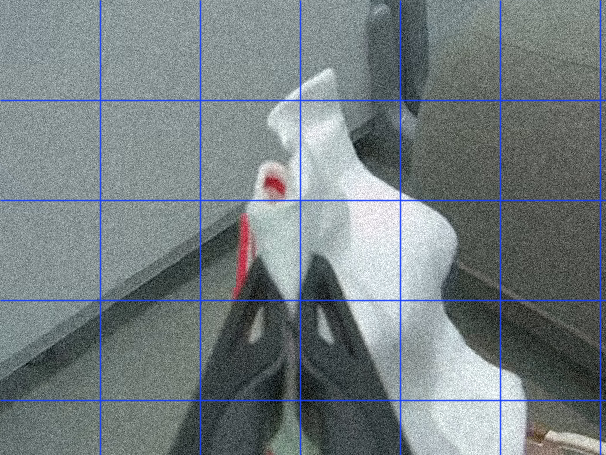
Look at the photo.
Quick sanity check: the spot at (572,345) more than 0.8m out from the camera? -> no
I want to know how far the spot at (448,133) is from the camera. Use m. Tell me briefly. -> Roughly 0.489m from the viewpoint.
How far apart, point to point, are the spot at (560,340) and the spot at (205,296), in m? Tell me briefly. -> ~0.412m
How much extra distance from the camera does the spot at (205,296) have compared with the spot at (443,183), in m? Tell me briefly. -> 0.207m.
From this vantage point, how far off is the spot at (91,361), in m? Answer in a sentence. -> That's 0.669m.
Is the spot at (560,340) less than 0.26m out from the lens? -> no
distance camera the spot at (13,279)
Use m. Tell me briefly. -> 0.550m.
